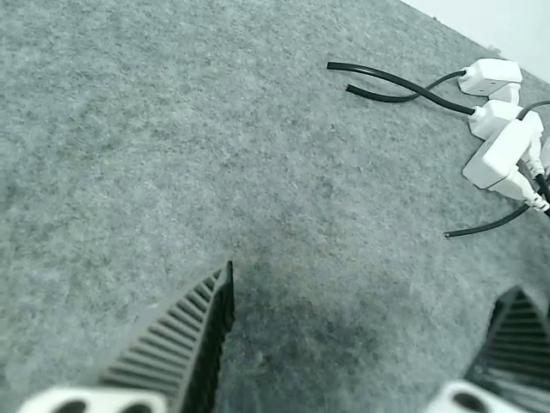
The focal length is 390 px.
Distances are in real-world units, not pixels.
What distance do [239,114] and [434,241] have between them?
14.6 centimetres

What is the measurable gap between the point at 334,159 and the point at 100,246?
0.482ft

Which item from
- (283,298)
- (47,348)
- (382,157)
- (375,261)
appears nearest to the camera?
(47,348)

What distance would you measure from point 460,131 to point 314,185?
0.531ft

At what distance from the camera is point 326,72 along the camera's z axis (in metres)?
0.288

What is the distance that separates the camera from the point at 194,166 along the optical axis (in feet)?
0.676

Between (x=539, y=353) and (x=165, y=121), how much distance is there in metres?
0.191

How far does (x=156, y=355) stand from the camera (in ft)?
0.285

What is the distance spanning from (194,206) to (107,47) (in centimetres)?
10.8

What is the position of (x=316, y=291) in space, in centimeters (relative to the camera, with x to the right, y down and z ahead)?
(2.2, 4.3, 19.8)

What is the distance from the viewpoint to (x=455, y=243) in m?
0.253

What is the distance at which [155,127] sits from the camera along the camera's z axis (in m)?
0.208

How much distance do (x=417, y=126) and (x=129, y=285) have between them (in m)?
0.236

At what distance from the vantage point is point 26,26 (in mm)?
207

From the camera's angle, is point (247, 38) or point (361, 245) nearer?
point (361, 245)

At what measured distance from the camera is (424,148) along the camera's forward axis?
11.35 inches

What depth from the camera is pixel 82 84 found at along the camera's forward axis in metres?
0.203

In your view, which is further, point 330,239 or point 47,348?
point 330,239

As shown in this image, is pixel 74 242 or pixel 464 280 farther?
pixel 464 280

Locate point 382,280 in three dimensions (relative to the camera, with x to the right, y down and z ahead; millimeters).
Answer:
(61, 40, 217)

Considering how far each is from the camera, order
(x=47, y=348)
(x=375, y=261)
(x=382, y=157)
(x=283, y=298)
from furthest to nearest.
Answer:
(x=382, y=157), (x=375, y=261), (x=283, y=298), (x=47, y=348)

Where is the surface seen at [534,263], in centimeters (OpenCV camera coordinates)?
(18.3, 3.9, 27.2)

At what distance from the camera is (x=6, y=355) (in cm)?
13.9
